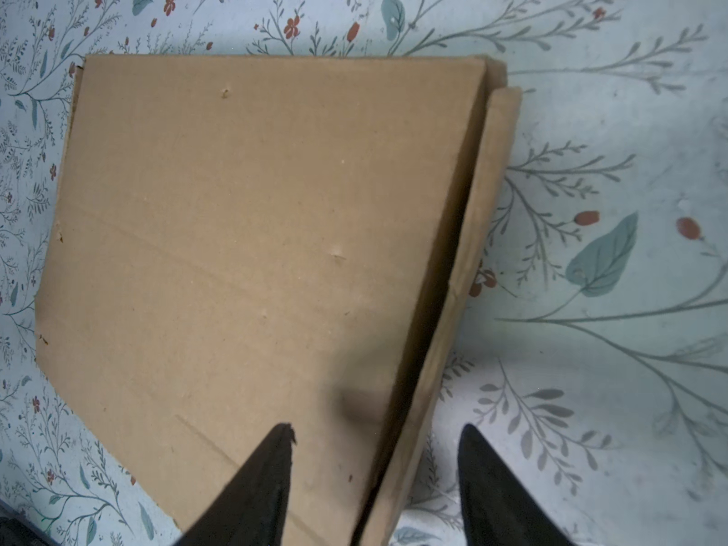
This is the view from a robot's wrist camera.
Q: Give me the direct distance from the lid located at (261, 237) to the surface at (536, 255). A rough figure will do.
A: 0.12 m
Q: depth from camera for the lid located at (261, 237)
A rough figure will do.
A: 0.13 m
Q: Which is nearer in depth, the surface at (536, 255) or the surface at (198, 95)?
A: the surface at (536, 255)
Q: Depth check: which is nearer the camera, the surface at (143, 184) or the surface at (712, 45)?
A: the surface at (712, 45)
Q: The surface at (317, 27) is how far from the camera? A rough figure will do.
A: 0.18 m
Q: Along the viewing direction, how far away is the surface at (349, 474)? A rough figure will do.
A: 0.11 m
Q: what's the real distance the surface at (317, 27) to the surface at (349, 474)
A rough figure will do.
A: 0.22 m
